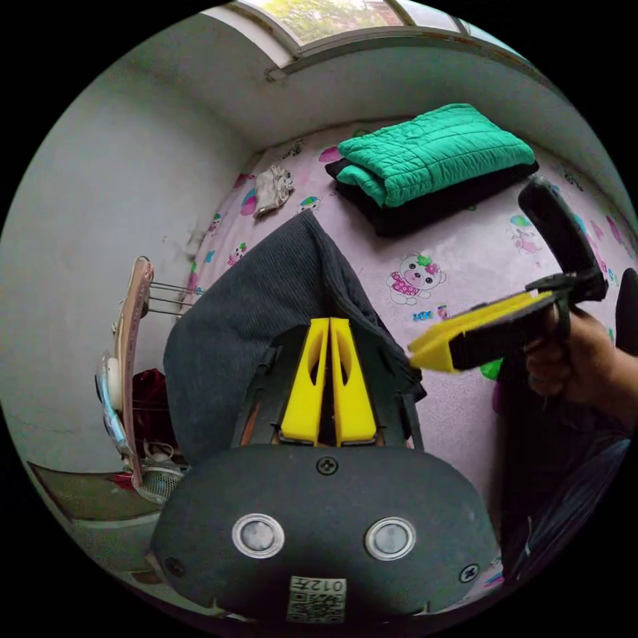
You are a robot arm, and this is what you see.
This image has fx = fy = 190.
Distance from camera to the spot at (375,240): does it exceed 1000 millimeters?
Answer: No
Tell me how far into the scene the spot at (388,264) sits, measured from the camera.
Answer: 517 millimeters
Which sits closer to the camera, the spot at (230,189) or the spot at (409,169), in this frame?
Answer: The spot at (409,169)
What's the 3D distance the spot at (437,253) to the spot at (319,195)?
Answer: 612 millimeters
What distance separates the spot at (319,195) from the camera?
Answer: 754 millimeters
